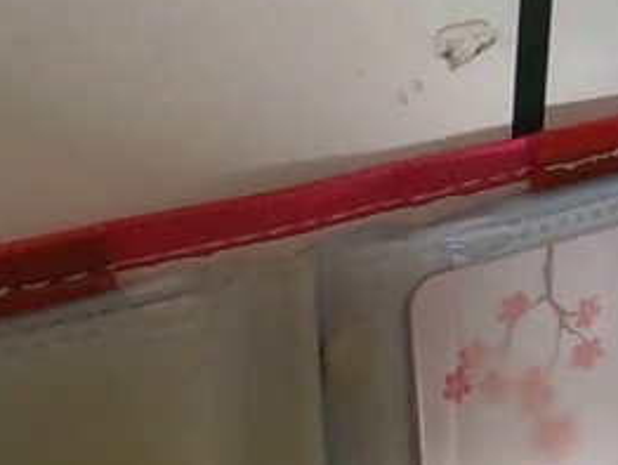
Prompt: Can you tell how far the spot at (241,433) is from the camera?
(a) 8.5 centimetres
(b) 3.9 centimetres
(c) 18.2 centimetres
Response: (a)

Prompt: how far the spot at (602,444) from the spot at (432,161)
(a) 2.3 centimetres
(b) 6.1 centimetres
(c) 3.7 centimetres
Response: (c)

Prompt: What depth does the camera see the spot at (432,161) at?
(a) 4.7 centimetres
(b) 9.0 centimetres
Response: (b)

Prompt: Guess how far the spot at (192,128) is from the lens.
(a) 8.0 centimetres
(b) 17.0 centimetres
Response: (a)

